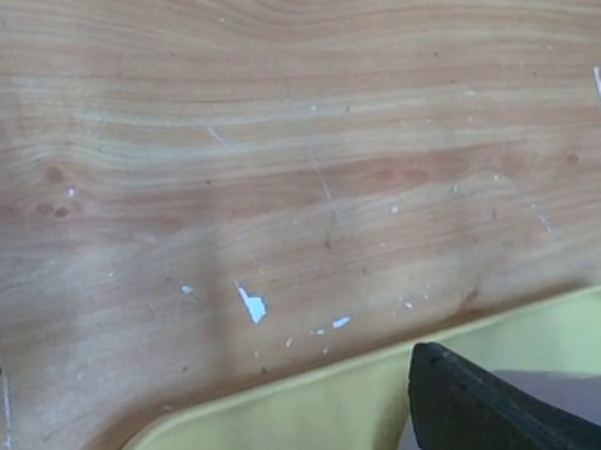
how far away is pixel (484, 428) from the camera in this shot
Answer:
4.4 inches
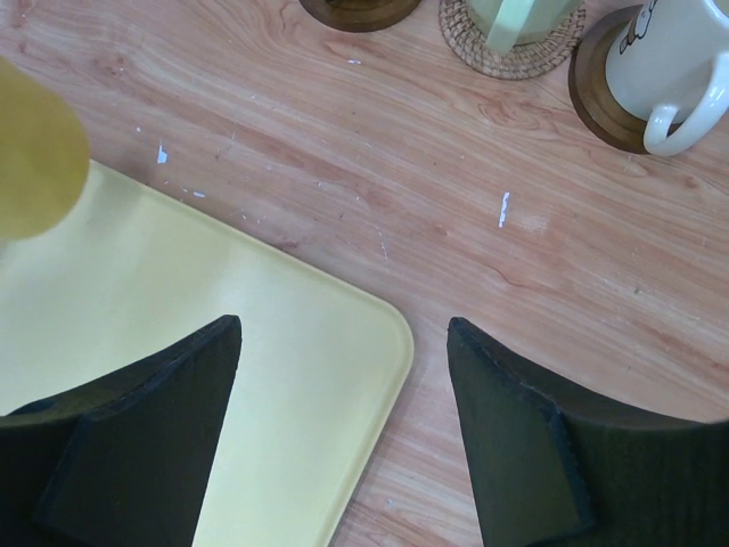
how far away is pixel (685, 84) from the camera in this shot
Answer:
10.4 inches
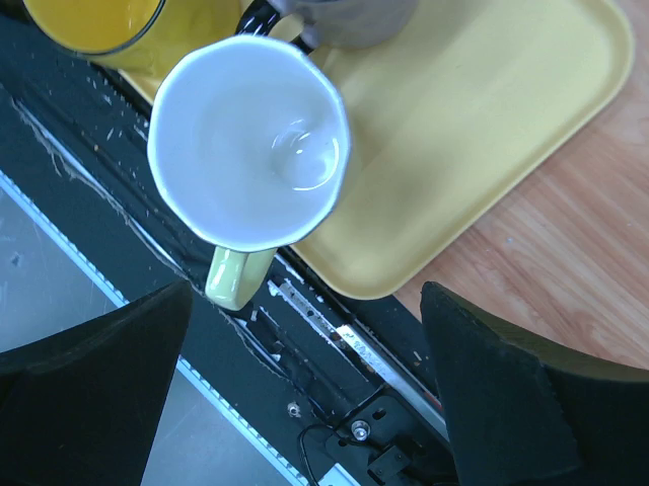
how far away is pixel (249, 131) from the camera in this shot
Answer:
8.3 inches
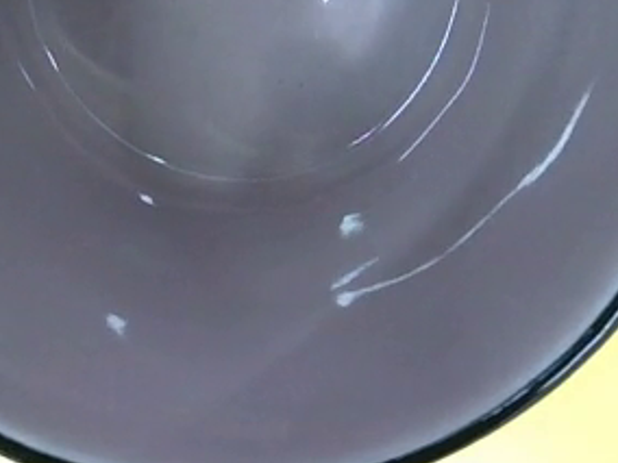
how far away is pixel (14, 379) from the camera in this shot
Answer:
3.7 inches
